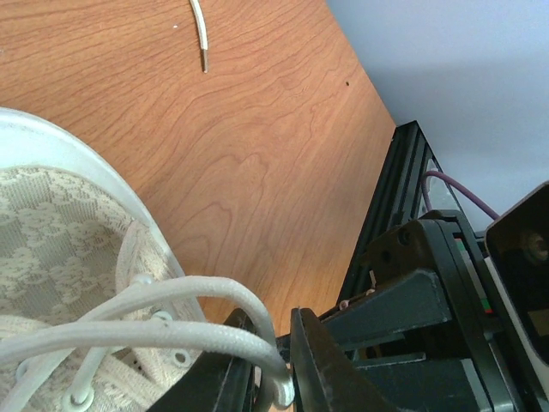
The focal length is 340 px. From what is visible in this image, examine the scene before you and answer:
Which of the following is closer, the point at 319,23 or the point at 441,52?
the point at 319,23

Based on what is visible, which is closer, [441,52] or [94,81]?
[94,81]

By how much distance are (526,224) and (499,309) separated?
47mm

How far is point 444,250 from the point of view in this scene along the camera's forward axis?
130 mm

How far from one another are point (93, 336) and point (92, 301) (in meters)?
0.081

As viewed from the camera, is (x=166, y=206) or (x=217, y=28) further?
(x=217, y=28)

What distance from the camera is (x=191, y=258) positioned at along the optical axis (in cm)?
20.6

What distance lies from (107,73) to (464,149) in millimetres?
558

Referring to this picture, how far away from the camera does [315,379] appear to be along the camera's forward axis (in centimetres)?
6.2

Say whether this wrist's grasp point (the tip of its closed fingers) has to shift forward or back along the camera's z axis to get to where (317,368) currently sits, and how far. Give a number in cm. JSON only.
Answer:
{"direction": "back", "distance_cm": 3.3}

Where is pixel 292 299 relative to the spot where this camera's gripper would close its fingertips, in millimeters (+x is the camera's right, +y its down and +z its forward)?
(16, 36, 165)

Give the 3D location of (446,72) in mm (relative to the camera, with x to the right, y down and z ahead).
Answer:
(261, -201, 495)

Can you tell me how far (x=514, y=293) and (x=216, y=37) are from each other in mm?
264

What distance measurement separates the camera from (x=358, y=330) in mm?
113

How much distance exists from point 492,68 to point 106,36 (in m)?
0.501

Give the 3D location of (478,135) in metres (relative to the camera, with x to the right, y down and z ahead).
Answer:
(0.334, -0.117, 0.536)

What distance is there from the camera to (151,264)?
0.136 m

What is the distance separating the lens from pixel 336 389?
5.6 cm

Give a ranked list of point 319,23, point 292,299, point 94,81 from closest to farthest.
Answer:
point 94,81 < point 292,299 < point 319,23

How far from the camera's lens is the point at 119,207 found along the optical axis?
14.2cm

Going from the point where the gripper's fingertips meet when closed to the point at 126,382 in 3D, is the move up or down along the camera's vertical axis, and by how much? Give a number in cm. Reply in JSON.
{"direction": "down", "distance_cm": 2.9}

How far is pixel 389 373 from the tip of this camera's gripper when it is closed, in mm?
43

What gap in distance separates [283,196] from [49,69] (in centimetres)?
17.8

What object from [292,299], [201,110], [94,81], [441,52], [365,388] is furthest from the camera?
[441,52]

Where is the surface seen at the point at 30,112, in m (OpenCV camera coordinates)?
(-0.118, -0.047, 0.162)

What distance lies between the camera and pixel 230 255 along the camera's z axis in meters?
0.228

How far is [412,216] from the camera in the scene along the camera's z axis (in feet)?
1.495
